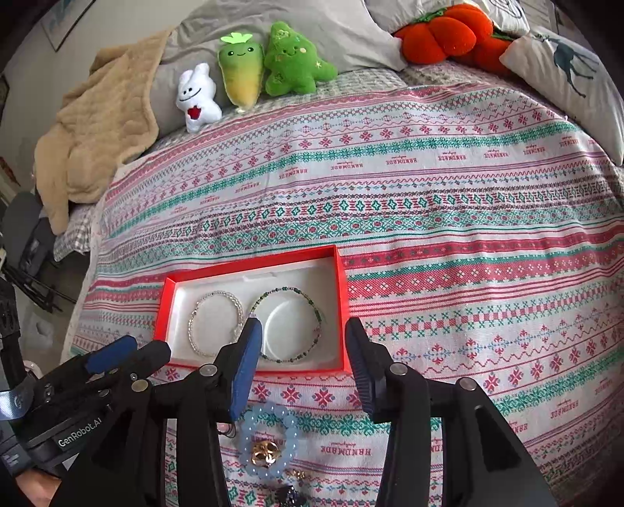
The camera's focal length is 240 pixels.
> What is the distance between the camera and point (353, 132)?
300 millimeters, roughly.
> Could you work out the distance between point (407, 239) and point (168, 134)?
About 777 millimeters apart.
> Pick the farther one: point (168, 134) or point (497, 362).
Point (168, 134) lies farther out.
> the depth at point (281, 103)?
Roughly 446 millimeters from the viewpoint.
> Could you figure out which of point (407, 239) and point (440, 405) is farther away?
Probably point (407, 239).
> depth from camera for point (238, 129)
Close to 374 millimeters.
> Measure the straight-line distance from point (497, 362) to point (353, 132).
Straight line: 327 millimeters.
